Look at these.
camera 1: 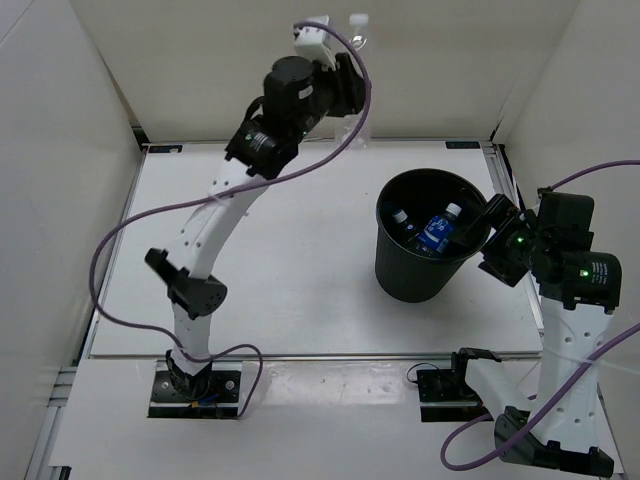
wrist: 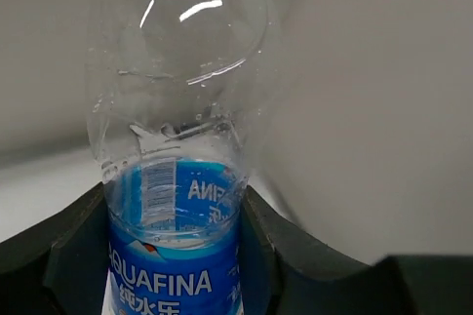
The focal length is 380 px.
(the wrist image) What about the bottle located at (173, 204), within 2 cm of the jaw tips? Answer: No.
